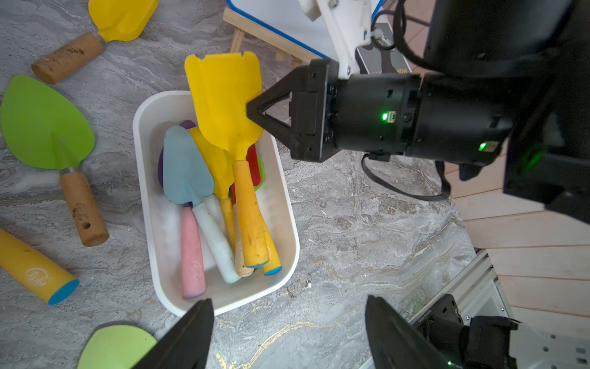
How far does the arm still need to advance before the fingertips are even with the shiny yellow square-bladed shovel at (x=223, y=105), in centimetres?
about 14.4 cm
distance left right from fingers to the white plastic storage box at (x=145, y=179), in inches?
5.9 in to the left
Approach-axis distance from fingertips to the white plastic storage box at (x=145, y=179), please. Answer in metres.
about 0.134 m
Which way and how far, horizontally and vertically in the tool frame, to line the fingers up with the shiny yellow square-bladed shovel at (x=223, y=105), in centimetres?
6.2 cm to the left and 6.5 cm up
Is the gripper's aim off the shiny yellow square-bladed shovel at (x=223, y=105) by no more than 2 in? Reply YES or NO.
NO
